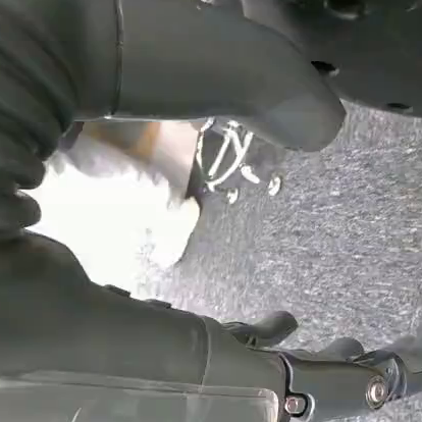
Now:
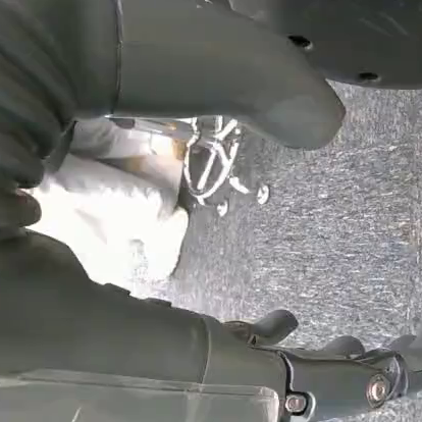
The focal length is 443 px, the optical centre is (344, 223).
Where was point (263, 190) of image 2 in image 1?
[275, 181]
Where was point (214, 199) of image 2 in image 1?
[225, 186]
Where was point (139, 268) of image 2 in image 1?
[145, 247]
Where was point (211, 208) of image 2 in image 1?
[221, 195]
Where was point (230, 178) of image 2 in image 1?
[243, 167]
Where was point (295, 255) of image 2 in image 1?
[301, 250]
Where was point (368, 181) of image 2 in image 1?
[382, 183]
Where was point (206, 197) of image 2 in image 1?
[217, 184]
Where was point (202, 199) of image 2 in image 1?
[212, 185]
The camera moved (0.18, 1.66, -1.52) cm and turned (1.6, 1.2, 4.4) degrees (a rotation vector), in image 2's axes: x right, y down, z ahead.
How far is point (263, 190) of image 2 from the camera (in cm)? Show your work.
Match in image 1: (275, 181)
Lens distortion: small
Without the rotation = (275, 181) rotated by (-1.6, -1.2, -4.4) degrees = (263, 199)
Parallax in y = 199 - 190 = 9 px, too small to triangulate
Depth ~ 71.5 cm
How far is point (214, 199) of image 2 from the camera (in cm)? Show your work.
Match in image 1: (225, 186)
Lens distortion: small
Without the rotation = (225, 186) rotated by (-1.6, -1.2, -4.4) degrees = (213, 208)
Parallax in y = 208 - 199 = 9 px, too small to triangulate
Depth ~ 79.8 cm
